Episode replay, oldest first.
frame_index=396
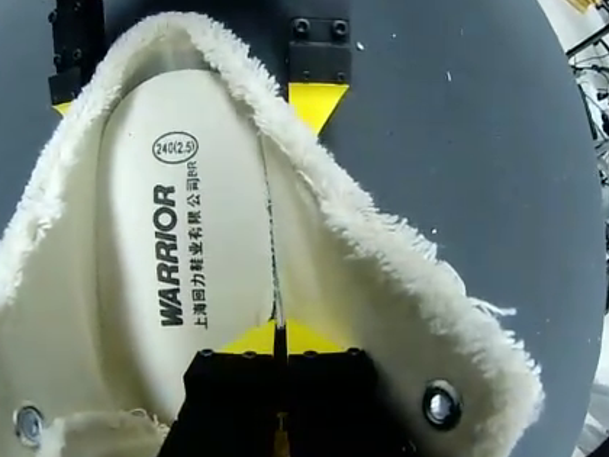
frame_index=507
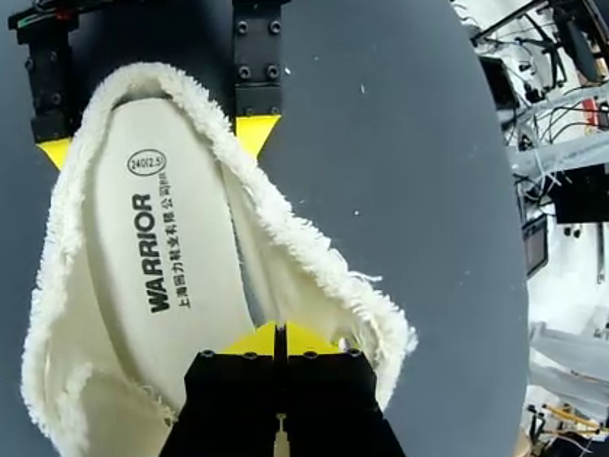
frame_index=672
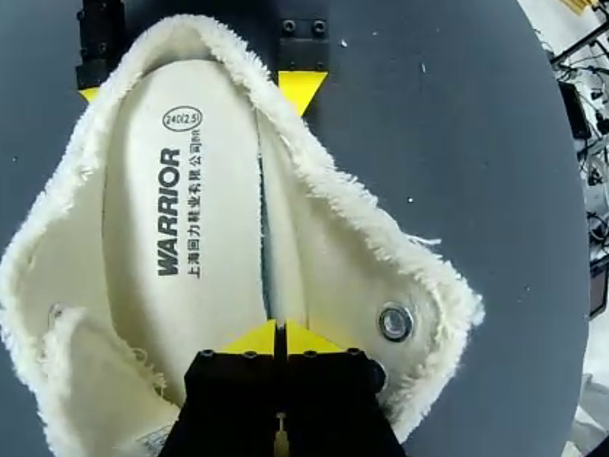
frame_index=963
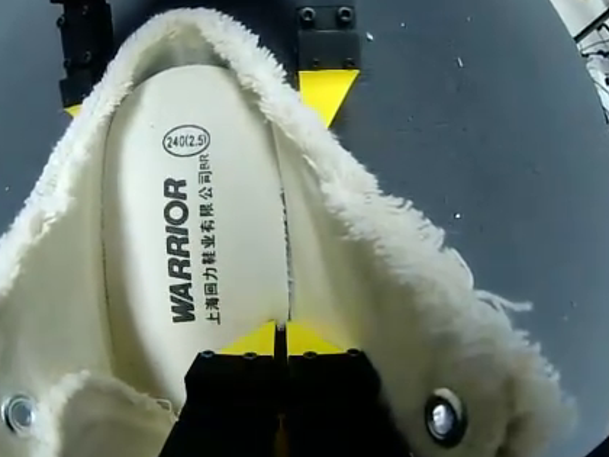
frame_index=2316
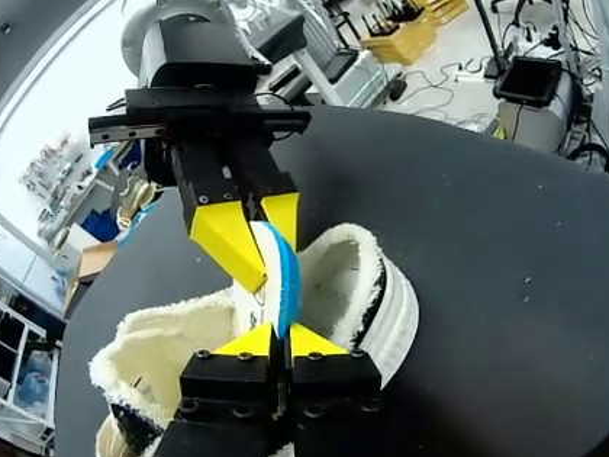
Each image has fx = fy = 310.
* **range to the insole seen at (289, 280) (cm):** 11.5
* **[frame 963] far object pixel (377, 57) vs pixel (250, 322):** pixel (377, 57)
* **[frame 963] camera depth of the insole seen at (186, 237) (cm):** 9.8
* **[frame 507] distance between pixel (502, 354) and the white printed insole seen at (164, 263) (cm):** 28.8
